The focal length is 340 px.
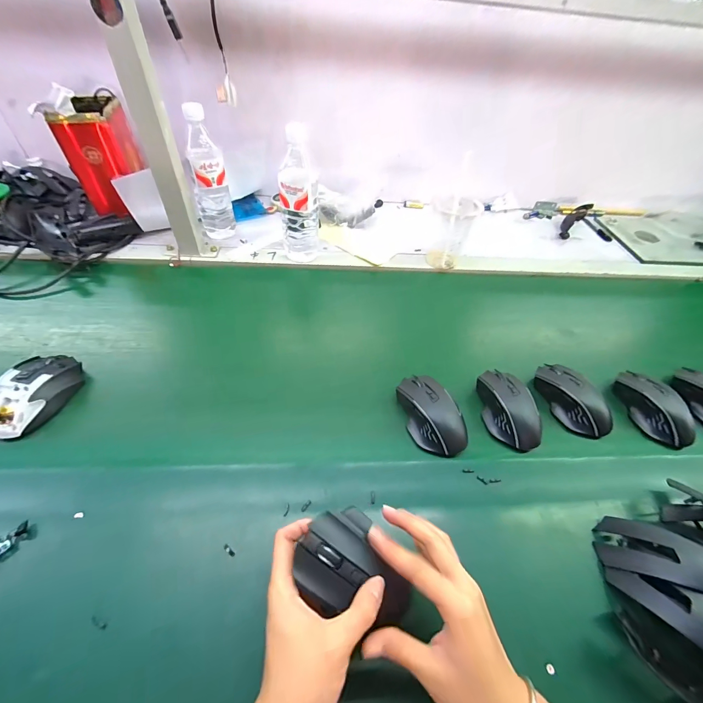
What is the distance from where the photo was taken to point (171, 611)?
30.9 centimetres

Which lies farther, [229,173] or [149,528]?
[229,173]

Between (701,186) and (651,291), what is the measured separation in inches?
19.53

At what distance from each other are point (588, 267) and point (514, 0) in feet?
1.741

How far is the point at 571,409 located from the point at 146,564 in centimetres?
53.7

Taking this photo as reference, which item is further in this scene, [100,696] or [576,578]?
[576,578]

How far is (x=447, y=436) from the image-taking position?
0.419 metres

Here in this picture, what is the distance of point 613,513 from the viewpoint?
38.3 centimetres

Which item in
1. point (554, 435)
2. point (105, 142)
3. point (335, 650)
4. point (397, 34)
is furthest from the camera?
point (397, 34)

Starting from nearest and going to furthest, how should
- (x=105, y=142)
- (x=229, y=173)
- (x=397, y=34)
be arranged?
(x=105, y=142) → (x=397, y=34) → (x=229, y=173)

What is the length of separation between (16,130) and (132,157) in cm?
32.1

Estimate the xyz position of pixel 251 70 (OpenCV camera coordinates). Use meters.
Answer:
(-0.197, -0.557, 0.670)

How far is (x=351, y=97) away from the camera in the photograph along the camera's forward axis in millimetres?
727

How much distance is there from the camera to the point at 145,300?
2.230 feet

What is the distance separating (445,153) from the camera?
81.6 cm

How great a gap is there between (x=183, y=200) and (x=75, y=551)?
513 millimetres

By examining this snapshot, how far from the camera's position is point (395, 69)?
699 mm

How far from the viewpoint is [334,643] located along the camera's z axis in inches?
8.82

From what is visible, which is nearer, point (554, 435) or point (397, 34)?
point (554, 435)

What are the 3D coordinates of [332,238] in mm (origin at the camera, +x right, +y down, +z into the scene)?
(-41, -241, 719)

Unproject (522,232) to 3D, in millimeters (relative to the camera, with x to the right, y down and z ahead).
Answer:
(427, -298, 845)

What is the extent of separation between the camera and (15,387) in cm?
40.7

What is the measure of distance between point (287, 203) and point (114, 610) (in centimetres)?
56.7
